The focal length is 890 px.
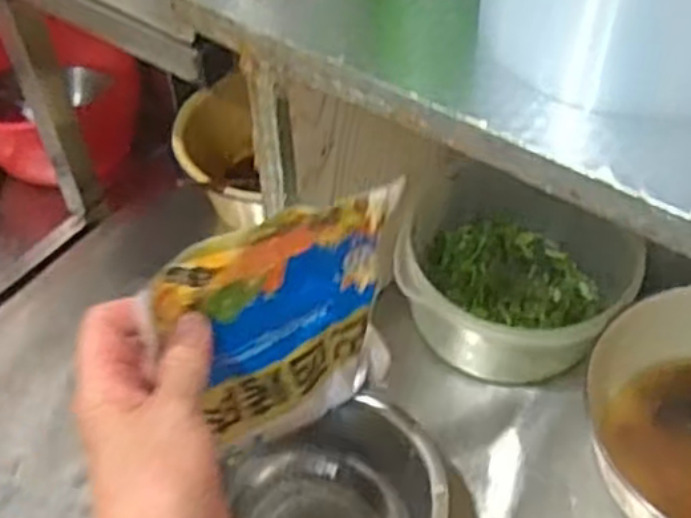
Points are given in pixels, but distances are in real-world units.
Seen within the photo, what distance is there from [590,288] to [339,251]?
1.064 ft

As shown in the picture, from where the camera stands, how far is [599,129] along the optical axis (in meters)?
0.456

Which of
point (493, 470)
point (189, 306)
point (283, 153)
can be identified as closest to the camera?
point (189, 306)

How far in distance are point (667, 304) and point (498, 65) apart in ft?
0.958

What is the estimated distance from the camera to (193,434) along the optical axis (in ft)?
1.142

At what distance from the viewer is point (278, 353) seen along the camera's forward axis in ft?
1.399

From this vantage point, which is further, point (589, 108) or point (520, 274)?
point (520, 274)

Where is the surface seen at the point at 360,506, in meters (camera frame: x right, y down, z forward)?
(0.010, 0.168, 0.589)

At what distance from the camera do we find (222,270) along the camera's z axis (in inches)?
15.08

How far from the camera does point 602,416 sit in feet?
1.951

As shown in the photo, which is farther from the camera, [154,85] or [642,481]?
[154,85]

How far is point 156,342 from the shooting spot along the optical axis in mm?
387

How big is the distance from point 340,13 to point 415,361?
0.259 m

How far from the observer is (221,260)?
1.246 ft

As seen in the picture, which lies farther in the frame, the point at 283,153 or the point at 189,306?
the point at 283,153

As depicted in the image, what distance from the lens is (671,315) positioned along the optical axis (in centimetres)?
66.2

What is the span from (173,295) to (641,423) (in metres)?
0.358

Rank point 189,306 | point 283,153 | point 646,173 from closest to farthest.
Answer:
1. point 189,306
2. point 646,173
3. point 283,153

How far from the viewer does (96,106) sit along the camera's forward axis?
0.828 metres

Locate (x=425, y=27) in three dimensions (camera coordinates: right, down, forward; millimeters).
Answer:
(48, -137, 547)

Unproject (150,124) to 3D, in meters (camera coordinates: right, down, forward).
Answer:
(-0.183, -0.125, 0.850)

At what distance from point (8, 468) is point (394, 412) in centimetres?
27.2

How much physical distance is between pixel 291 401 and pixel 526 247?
311 millimetres
